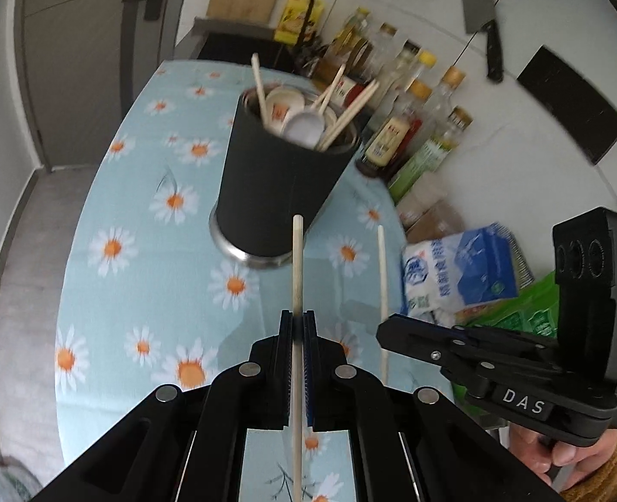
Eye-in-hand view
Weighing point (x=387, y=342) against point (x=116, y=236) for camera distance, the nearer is point (x=387, y=342).
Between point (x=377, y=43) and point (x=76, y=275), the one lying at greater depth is point (x=377, y=43).
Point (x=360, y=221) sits 39.2 centimetres from the camera.
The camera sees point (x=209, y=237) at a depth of 28.8 centimetres.
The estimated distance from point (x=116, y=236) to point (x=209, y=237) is 11.3 centimetres.
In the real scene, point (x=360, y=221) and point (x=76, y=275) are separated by 38.1 centimetres, point to point.
